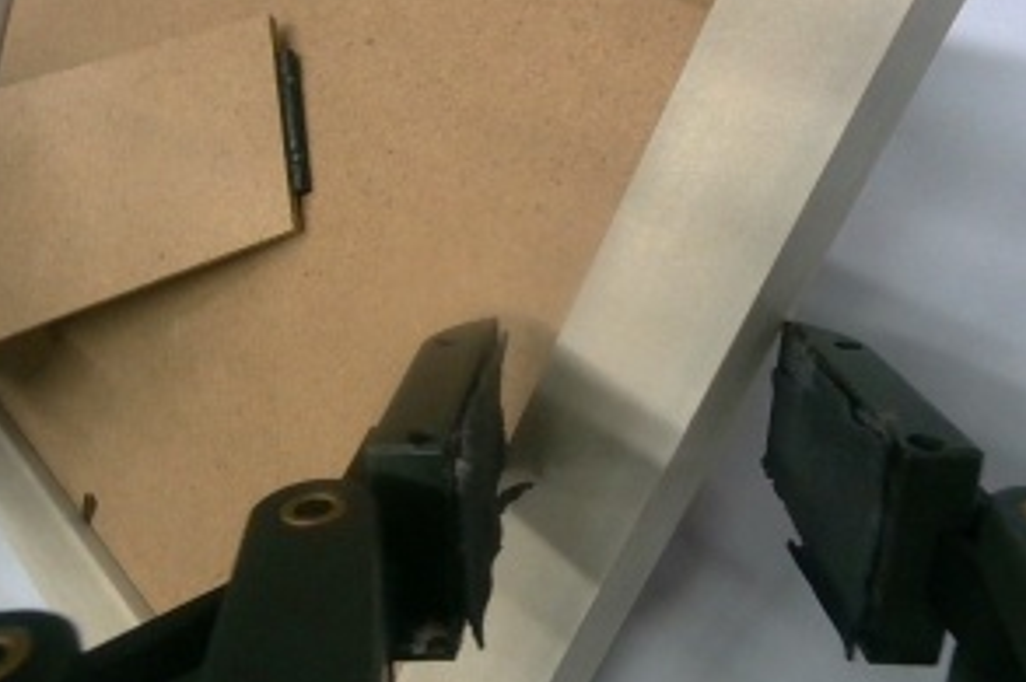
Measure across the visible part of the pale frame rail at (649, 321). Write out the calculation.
Real size: about 2.3 cm
Edges: (586, 287), (752, 378)
Apparent size = sqrt((752 - 586)^2 + (378 - 287)^2) = 189 px
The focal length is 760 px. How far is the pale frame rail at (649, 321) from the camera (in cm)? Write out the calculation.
Distance from the camera = focal length * real size / apparent size = 760 * 2.3 / 189 = 9.2 cm
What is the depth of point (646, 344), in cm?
9.2
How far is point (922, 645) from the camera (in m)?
0.074
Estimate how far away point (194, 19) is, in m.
0.174
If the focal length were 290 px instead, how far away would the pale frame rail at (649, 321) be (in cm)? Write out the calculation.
Distance from the camera = focal length * real size / apparent size = 290 * 2.3 / 189 = 3.5 cm
